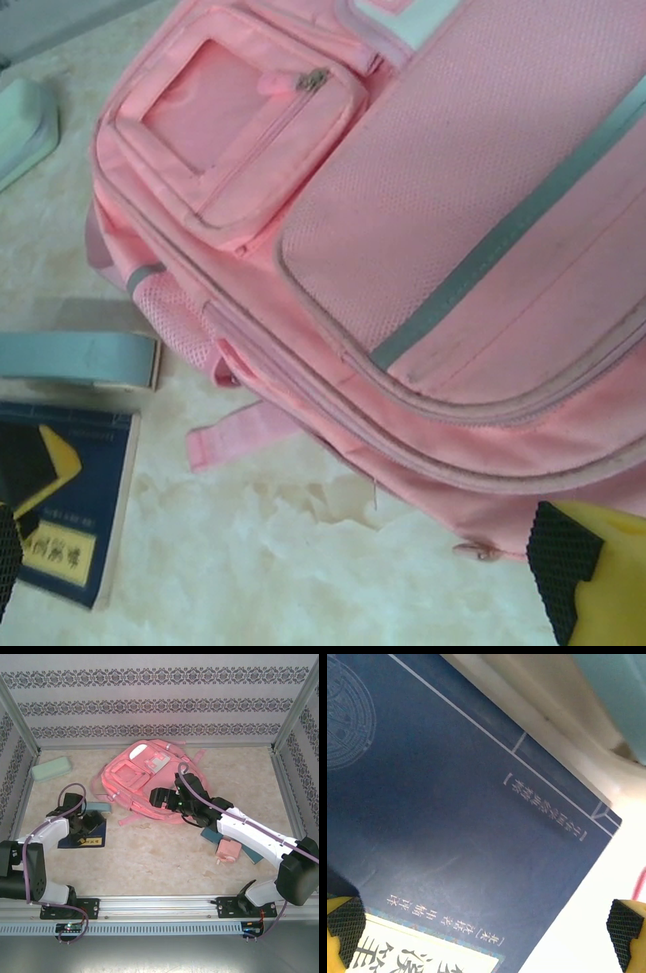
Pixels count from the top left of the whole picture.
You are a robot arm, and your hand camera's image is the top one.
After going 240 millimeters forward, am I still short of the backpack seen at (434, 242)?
no
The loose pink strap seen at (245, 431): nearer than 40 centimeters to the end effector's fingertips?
yes
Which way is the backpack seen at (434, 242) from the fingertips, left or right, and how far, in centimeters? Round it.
right: 6 centimeters
